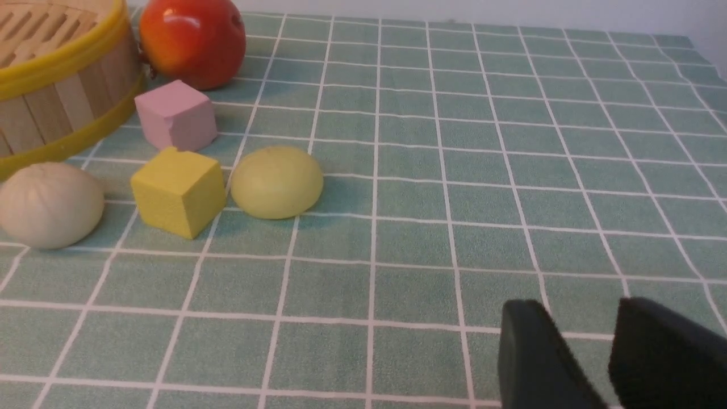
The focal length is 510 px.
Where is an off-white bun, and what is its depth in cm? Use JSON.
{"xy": [51, 193], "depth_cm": 27.5}
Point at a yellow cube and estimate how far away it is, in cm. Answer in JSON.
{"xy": [178, 183], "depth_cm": 28.7}
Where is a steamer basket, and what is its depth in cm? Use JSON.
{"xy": [71, 72], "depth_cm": 33.0}
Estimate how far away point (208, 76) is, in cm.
40.3
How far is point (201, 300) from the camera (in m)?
0.274
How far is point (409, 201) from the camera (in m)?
0.344
